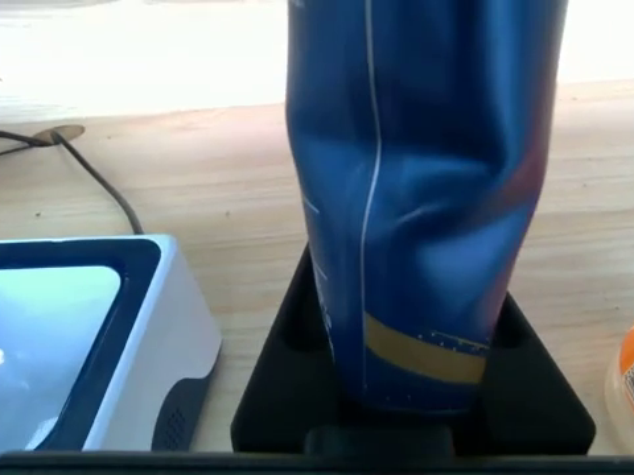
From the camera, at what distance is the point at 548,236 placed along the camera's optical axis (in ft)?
0.826

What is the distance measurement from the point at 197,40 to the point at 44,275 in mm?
313

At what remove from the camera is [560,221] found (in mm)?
261

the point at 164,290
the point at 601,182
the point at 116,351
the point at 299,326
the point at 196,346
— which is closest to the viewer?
the point at 299,326

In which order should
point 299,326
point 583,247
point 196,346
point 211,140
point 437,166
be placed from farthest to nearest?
point 211,140, point 583,247, point 196,346, point 299,326, point 437,166

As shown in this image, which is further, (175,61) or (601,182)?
(175,61)

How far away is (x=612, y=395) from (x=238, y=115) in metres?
0.369

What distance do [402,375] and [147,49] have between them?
1.435 feet

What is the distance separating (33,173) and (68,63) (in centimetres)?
12.1

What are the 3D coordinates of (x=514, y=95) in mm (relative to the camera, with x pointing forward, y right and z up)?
(45, 21, 15)

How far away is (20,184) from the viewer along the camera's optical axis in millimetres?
368

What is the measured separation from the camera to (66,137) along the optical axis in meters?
0.424

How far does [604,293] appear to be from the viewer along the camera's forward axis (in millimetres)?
216

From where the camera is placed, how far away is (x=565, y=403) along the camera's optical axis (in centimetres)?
6.7

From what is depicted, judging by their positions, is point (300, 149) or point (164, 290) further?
point (164, 290)

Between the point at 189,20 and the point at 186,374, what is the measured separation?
34.2 centimetres

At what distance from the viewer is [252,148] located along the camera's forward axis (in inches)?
14.53

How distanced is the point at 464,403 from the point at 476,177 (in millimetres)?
38

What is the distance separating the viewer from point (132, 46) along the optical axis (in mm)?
415

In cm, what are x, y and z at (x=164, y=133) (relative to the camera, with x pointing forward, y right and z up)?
(40.6, -13.7, 9.3)

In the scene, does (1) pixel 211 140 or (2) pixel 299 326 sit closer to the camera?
(2) pixel 299 326

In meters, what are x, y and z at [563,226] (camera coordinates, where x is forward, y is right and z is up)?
(0.257, 0.153, 0.007)

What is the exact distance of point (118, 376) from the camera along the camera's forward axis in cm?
12.9
